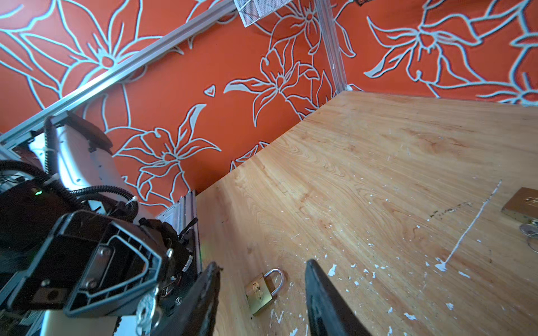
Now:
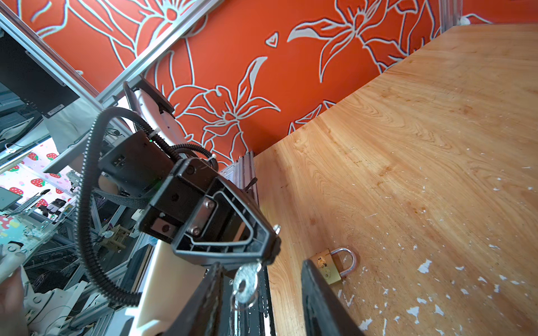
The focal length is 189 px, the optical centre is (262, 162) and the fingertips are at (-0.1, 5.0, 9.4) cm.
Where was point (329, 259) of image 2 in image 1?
[262, 282]
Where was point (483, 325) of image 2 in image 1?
[368, 306]
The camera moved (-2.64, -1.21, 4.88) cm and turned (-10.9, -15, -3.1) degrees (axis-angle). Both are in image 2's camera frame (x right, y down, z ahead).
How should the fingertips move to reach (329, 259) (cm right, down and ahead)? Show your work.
Match in image 1: (262, 282)
Lens distortion: small
Corrected for the turn = (262, 282) rotated by (10.9, 15, 3.1) degrees = (305, 240)
Parallax in x = 305 − 329 = -24 px
Pixels from centre = 305 − 262 = 43 px
Depth = (focal length × move right − pixels from centre × move ahead) / parallax = (189 × (-2.64) − 43 × 4.88) / (-24) = (-498.96 − 209.84) / (-24) = -708.8 / (-24) = 29.5 cm
Right of the camera ≈ 10.5 cm
Down from the camera ≈ 14.3 cm
From the fingertips = (right, down, depth) − fingertips = (10.5, 14.3, 29.5) − (-0.1, 5.0, 9.4) = (10.6, 9.3, 20.1) cm
Is that point where the fingertips would close? no
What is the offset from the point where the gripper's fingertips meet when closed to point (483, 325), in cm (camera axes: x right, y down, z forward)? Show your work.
Match in image 1: (368, 306)
Lens distortion: small
Corrected for the turn = (368, 306) rotated by (10.9, 15, 3.1) degrees = (417, 283)
Parallax in x = 417 − 483 = -66 px
Pixels from centre = 417 − 262 = 155 px
Depth = (focal length × move right − pixels from centre × move ahead) / parallax = (189 × (-2.64) − 155 × 4.88) / (-66) = (-498.96 − 756.4) / (-66) = -1255.36 / (-66) = 19.0 cm
Right of the camera ≈ 22.2 cm
Down from the camera ≈ 15.3 cm
From the fingertips = (right, down, depth) − fingertips = (22.2, 15.3, 19.0) − (-0.1, 5.0, 9.4) = (22.3, 10.3, 9.6) cm
Is that point where the fingertips would close? no
